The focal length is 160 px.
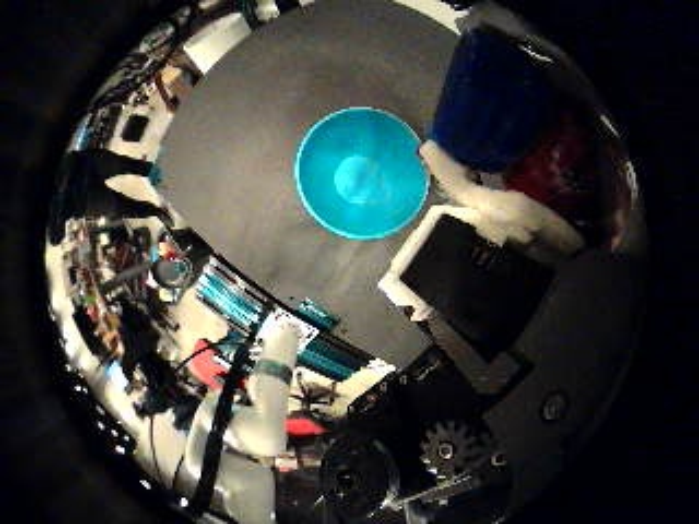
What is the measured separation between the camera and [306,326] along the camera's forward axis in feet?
1.449

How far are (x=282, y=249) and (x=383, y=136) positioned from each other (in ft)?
0.853

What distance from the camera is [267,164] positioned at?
265mm

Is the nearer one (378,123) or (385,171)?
(378,123)

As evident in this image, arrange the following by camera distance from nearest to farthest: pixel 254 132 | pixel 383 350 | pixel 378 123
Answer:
pixel 378 123, pixel 254 132, pixel 383 350

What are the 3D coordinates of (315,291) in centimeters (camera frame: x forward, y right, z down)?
(32.7, -6.3, 6.5)

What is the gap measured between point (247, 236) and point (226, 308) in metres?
0.298

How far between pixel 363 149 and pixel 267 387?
1.576ft

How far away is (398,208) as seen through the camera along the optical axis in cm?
22.9

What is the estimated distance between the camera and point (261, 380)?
0.274 m

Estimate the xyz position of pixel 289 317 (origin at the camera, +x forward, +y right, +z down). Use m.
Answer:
(0.426, -0.156, 0.158)

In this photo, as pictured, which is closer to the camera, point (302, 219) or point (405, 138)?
point (405, 138)

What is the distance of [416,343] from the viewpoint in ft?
1.200

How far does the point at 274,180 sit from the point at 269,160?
0.039 metres

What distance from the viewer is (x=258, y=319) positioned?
436mm

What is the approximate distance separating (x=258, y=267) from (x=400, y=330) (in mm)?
334

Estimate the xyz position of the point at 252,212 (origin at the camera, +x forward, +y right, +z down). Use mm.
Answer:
(286, -179, -87)

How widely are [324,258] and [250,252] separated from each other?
15.0 cm

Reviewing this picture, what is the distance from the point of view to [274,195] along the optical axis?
280mm

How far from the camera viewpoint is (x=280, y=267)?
0.314 meters

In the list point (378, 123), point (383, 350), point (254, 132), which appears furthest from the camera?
point (383, 350)

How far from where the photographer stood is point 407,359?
1.243 feet

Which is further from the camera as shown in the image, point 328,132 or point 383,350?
point 383,350
